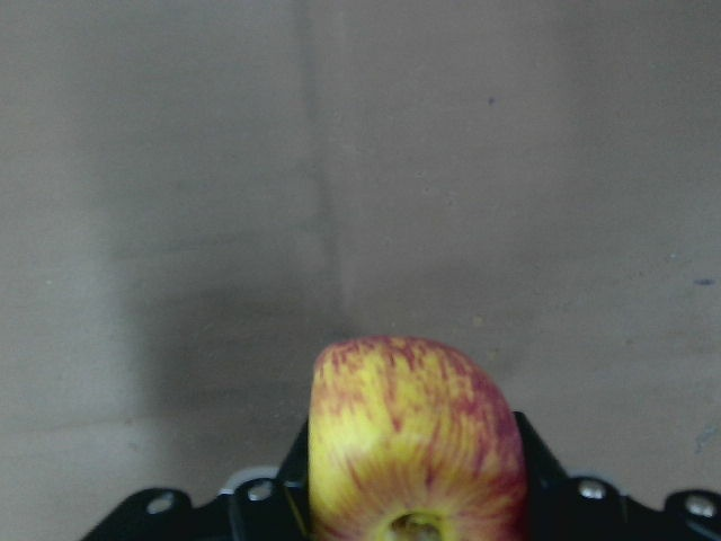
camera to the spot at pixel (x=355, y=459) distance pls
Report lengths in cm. approximately 11 cm
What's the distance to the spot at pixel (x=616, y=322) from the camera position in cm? approximately 17 cm
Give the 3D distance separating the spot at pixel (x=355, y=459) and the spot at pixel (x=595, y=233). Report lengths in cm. approximately 11 cm
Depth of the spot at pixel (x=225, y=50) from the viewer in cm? approximately 16 cm
